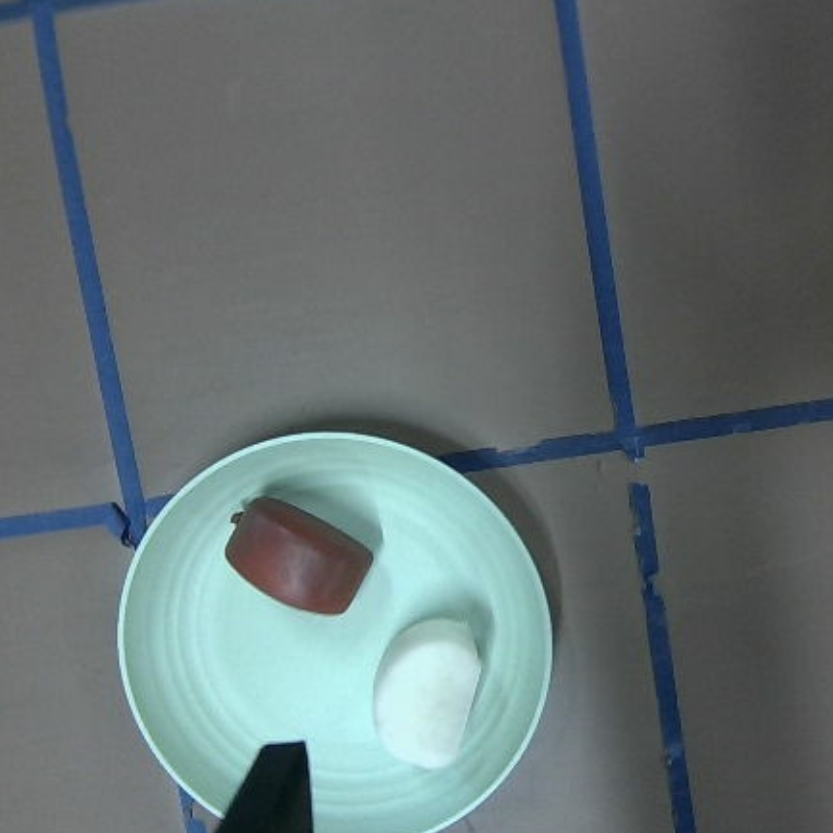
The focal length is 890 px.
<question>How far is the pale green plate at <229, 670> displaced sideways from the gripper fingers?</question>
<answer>left 14.9 centimetres</answer>
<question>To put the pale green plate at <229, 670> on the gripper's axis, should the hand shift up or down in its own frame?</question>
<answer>down</answer>
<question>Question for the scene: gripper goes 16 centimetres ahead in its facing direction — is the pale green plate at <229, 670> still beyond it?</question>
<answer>yes</answer>
